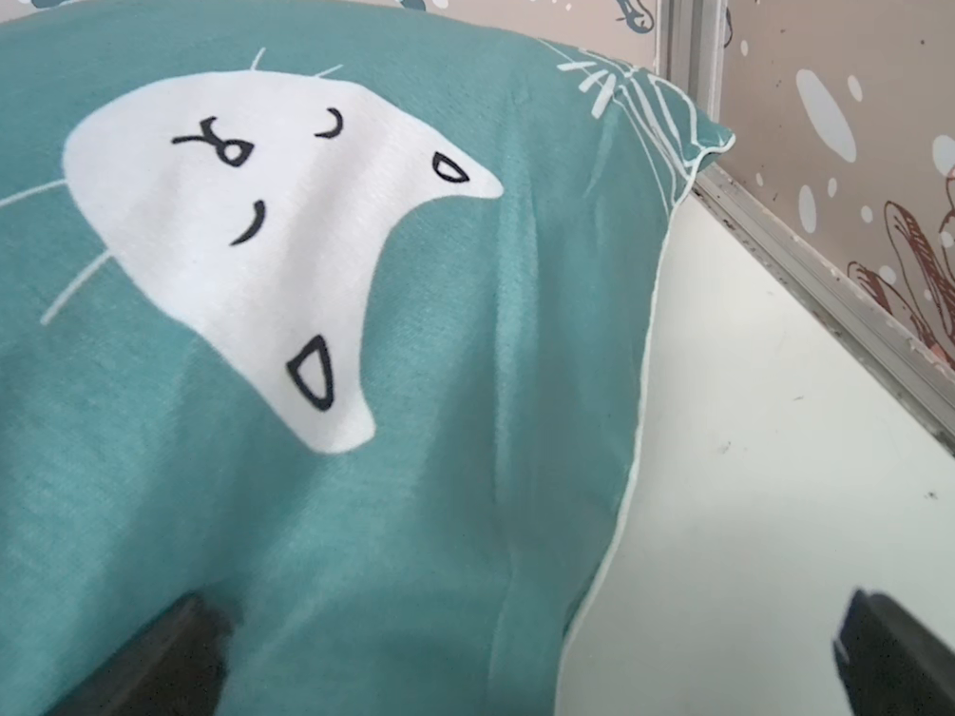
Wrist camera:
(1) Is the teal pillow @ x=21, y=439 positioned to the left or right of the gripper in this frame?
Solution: Left
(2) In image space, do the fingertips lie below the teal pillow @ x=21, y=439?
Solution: Yes
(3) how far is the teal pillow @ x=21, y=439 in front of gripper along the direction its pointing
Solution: 0.8 cm
